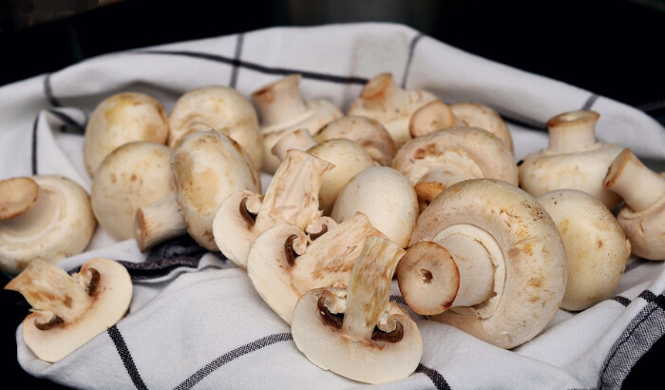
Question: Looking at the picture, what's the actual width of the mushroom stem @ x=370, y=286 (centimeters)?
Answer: 1.3 centimeters

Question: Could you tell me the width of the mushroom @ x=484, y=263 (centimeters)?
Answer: 5.4 centimeters

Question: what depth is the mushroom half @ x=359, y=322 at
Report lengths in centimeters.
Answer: 28.6 centimeters

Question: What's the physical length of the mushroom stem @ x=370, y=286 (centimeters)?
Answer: 3.2 centimeters

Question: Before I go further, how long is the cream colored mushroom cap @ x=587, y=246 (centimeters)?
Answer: 4.1 centimeters

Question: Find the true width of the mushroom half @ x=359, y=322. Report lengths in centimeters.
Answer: 3.9 centimeters

